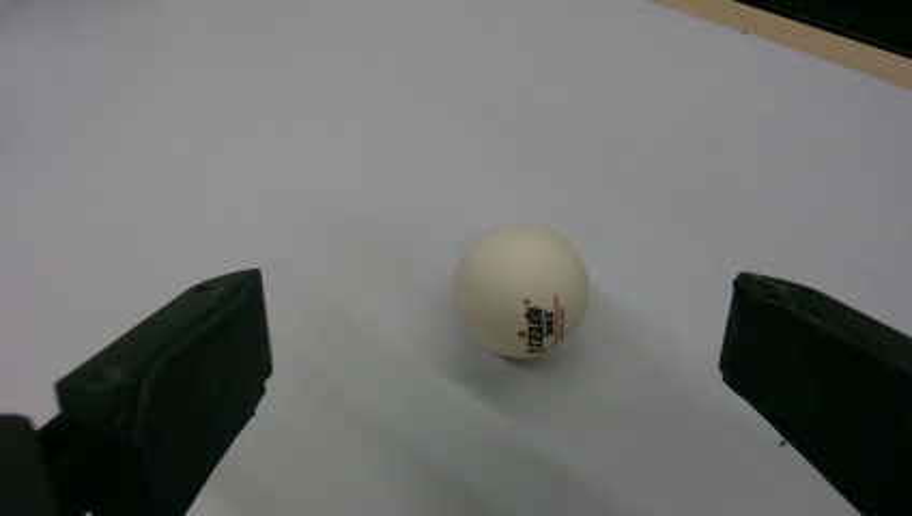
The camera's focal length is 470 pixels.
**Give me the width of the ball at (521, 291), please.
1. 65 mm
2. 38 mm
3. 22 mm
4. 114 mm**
2

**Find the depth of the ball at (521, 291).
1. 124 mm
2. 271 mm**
1

